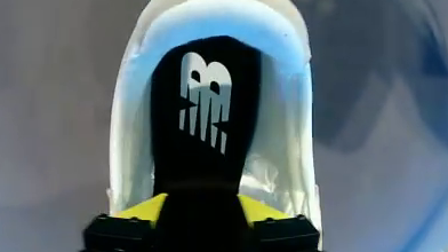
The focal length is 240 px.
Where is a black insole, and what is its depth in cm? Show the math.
Location: (206, 83)
Edges: (154, 164), (242, 164)
Size in pixels = 242 - 154 = 88 px
Physical size ~ 5.2 cm
Distance from the camera = focal length * physical size / size in pixels = 240 * 5.2 / 88 = 14.2 cm
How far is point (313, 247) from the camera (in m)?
0.070
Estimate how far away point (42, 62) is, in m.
0.159
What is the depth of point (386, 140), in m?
0.199
